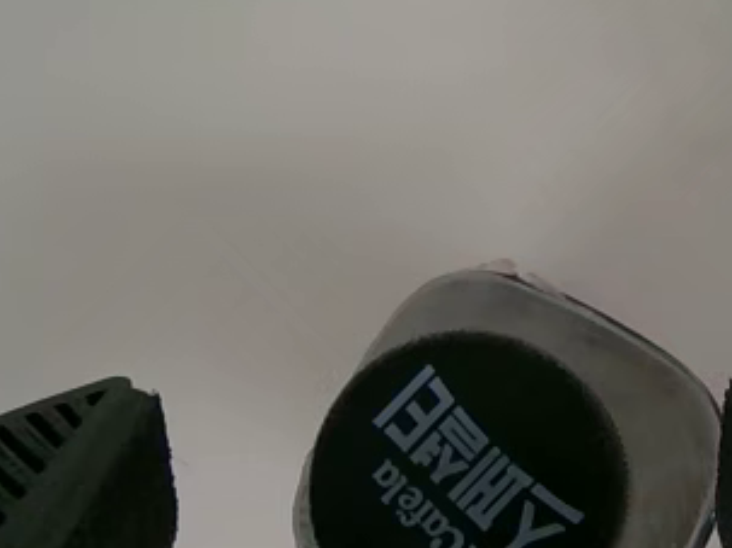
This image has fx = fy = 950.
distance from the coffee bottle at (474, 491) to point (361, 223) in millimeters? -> About 194 millimetres.
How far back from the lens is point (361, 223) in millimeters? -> About 299 millimetres.
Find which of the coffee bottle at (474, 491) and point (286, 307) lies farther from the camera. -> Point (286, 307).
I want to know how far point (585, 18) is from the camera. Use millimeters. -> About 294 millimetres.
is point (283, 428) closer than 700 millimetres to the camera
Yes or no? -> Yes.
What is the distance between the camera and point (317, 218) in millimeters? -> About 304 millimetres.
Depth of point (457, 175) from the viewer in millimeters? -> About 294 millimetres.
